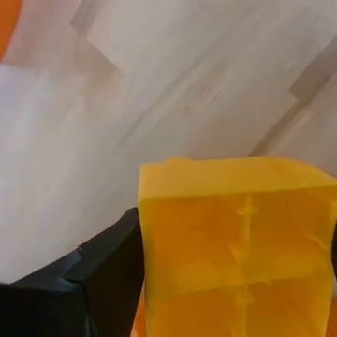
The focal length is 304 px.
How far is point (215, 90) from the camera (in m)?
0.14
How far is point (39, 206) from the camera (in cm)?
19.2
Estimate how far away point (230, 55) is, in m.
0.14
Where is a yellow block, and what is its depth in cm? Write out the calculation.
Position in the image: (238, 244)
Edge pixels: (143, 247), (331, 247)
Apparent size = 331 - 143 = 188 px
Actual size ≈ 6.1 cm
Distance = focal length * actual size / apparent size = 304 * 6.1 / 188 = 9.9 cm
